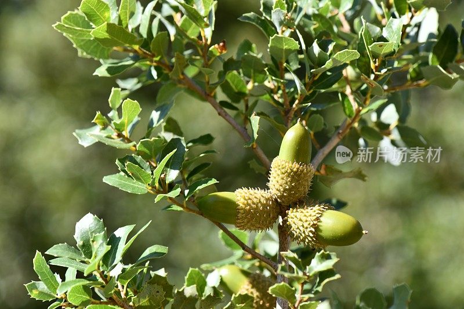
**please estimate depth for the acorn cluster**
339 mm or so.

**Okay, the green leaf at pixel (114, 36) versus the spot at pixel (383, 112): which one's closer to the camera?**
Should be the green leaf at pixel (114, 36).

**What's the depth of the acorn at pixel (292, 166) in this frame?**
Its depth is about 335 mm.

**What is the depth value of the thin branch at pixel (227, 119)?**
Approximately 383 mm.

